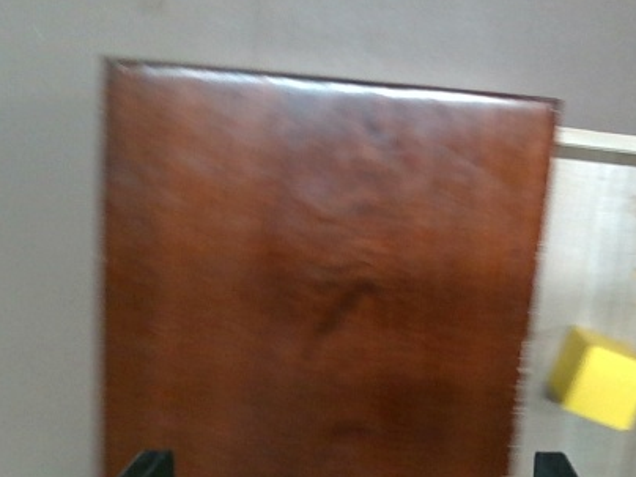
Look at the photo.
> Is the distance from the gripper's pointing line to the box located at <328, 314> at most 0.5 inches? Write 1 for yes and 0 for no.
0
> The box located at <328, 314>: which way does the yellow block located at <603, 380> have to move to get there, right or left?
Left
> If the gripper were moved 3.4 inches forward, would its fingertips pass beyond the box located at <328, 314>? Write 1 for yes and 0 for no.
0
